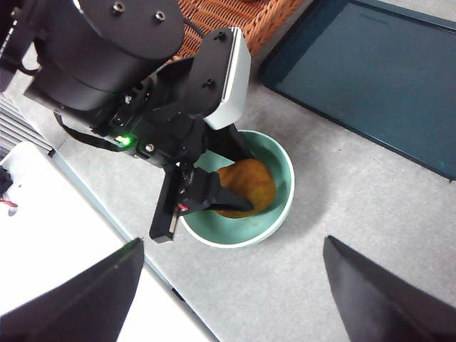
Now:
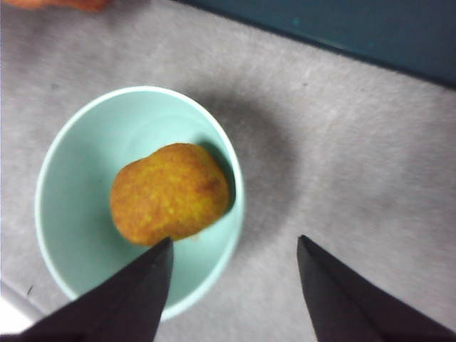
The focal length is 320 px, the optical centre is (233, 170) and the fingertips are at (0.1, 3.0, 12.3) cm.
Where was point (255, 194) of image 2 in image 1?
[297, 207]
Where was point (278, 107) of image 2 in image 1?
[321, 159]
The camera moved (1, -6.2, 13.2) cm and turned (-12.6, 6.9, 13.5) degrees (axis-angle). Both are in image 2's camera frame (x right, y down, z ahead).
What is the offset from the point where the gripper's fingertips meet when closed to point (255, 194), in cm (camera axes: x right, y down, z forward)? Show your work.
In image 1: (297, 207)
Lens distortion: small
Corrected for the turn = (297, 207) rotated by (12.6, -6.9, -13.5) degrees = (257, 126)
Parallax in y = 126 - 194 = -68 px
Pixels from centre = 126 - 170 = -44 px
Depth = (focal length * move down - pixels from centre * move ahead) / parallax = (320 * (-6.2) - (-44) * 13.2) / (-68) = (-1984 - (-580.8)) / (-68) = -1403.2 / (-68) = 20.6 cm
Right of the camera = (x - centre x) * depth / focal length = (255 - 233) * 20.6 / 320 = 1.4 cm
Down from the camera = (y - centre y) * depth / focal length = (194 - 170) * 20.6 / 320 = 1.5 cm
From the fingertips = (right, down, depth) - fingertips = (1.4, 1.5, 20.6) - (0.1, 3.0, 12.3) = (1.3, -1.5, 8.3) cm
Is that point where the fingertips would close? no
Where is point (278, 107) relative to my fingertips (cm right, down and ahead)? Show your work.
In image 1: (321, 159)
Lens distortion: small
Corrected for the turn = (321, 159) rotated by (12.6, -6.9, -13.5) degrees = (270, 72)
Parallax in y = 72 - 107 = -35 px
Pixels from centre = 72 - 170 = -98 px
Depth = (focal length * move down - pixels from centre * move ahead) / parallax = (320 * (-6.2) - (-98) * 13.2) / (-35) = (-1984 - (-1293.6)) / (-35) = -690.4 / (-35) = 19.7 cm
Right of the camera = (x - centre x) * depth / focal length = (278 - 233) * 19.7 / 320 = 2.8 cm
Down from the camera = (y - centre y) * depth / focal length = (107 - 170) * 19.7 / 320 = -3.9 cm
From the fingertips = (right, down, depth) - fingertips = (2.8, -3.9, 19.7) - (0.1, 3.0, 12.3) = (2.7, -6.9, 7.4) cm
Is that point where the fingertips would close? no
